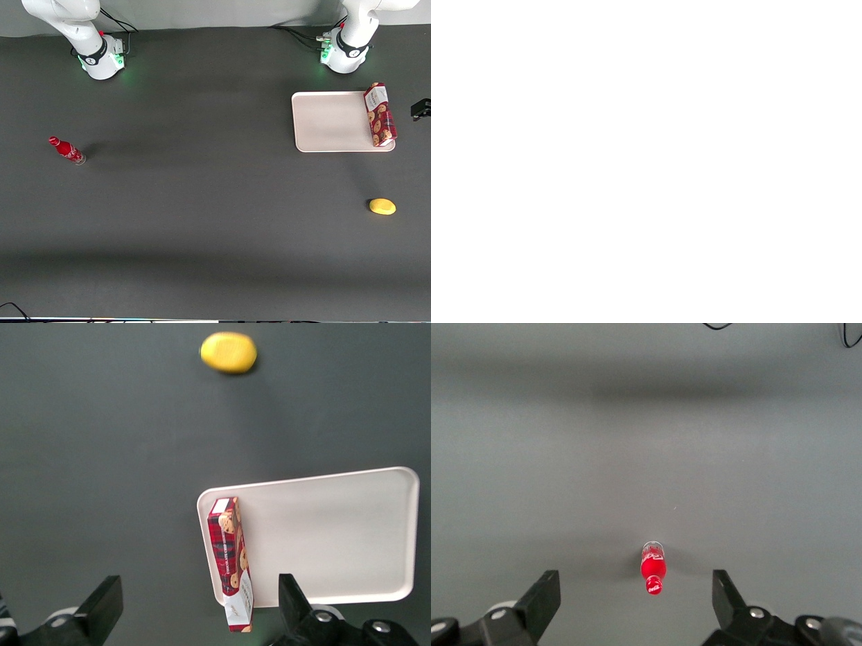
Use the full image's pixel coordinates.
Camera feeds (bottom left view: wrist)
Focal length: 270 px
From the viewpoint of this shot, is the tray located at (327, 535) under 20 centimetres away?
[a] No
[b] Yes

a

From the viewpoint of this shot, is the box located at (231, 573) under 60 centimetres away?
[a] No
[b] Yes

b

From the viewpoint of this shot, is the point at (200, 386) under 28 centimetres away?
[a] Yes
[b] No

b

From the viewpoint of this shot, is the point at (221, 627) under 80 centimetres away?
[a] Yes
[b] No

a

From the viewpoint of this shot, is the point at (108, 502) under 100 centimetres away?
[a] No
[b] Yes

b

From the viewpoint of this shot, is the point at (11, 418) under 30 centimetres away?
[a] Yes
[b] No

b

